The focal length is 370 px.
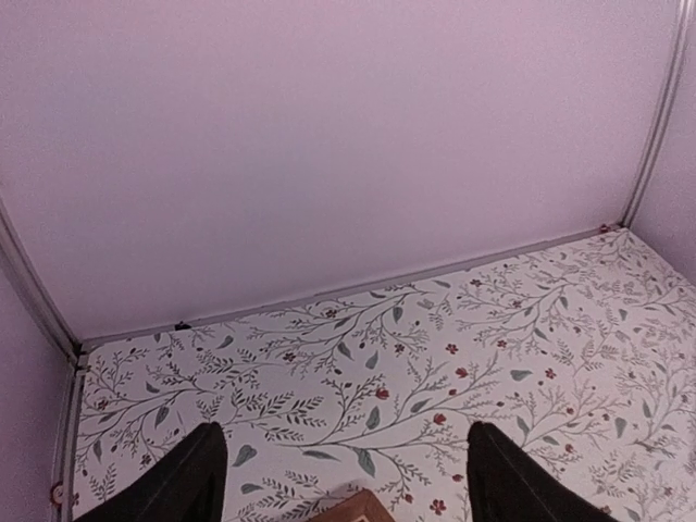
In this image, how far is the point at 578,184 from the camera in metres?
0.620

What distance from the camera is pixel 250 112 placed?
379mm

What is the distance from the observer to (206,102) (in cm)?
35.7

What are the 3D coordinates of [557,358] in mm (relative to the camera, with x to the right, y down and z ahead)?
(295, 142, 445)

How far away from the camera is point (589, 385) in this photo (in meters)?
0.405

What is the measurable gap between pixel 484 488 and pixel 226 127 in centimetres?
40.1

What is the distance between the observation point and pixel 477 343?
474 millimetres

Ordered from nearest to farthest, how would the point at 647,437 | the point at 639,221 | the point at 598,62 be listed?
the point at 647,437 < the point at 598,62 < the point at 639,221

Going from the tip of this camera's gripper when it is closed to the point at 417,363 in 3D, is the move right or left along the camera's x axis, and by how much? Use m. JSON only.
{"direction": "right", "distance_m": 0.091}

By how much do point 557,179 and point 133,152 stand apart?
66.8cm

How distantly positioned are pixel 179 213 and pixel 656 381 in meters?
0.701

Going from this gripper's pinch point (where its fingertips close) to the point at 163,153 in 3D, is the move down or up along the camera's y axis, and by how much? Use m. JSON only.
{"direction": "up", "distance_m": 0.167}

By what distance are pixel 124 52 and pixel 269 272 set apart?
342 mm

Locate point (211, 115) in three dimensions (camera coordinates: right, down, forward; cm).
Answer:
(-14.6, -15.3, 36.7)

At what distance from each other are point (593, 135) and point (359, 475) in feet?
2.203

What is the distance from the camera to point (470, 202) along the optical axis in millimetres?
558

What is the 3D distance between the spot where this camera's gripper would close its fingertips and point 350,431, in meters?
0.319

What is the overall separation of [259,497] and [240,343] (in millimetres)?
212

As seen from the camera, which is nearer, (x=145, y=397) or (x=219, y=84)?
(x=219, y=84)

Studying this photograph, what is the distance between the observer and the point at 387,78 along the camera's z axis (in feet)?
1.323

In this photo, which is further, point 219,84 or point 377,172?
point 377,172

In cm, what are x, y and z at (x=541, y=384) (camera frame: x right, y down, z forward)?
(25.3, 16.5, 41.5)

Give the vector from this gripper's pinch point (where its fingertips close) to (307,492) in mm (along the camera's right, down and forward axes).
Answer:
(-39, 186, 229)

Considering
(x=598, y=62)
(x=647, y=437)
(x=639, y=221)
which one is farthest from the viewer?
(x=639, y=221)

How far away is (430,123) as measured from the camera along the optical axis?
17.95 inches

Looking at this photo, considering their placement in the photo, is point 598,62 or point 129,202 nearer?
point 129,202

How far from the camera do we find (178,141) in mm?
371
